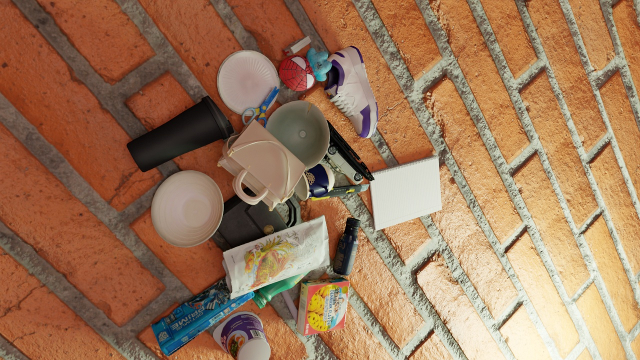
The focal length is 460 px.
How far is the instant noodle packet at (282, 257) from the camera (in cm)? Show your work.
Edges: (225, 275), (328, 238)
True size parallel to the image plane: about 26.3 cm
Size in pixels = sqrt((328 - 225)^2 + (275 - 238)^2) = 109 px
Distance = focal length * true size / size in pixels = 460 * 26.3 / 109 = 111.0 cm
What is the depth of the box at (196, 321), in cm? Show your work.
Edges: (164, 354), (253, 291)
True size parallel to the image plane: about 26.8 cm
Size in pixels = sqrt((253 - 164)^2 + (354 - 291)^2) = 109 px
Distance = focal length * true size / size in pixels = 460 * 26.8 / 109 = 113.1 cm
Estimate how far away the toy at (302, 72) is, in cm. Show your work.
Edges: (281, 80), (330, 62)
True size parallel to the image plane: about 12.9 cm
Size in pixels = sqrt((330 - 281)^2 + (80 - 62)^2) = 52 px
Distance = focal length * true size / size in pixels = 460 * 12.9 / 52 = 114.1 cm
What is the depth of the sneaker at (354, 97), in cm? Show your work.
Edges: (336, 51), (364, 137)
True size parallel to the image plane: about 23.5 cm
Size in pixels = sqrt((364 - 336)^2 + (137 - 51)^2) = 90 px
Distance = focal length * true size / size in pixels = 460 * 23.5 / 90 = 120.1 cm
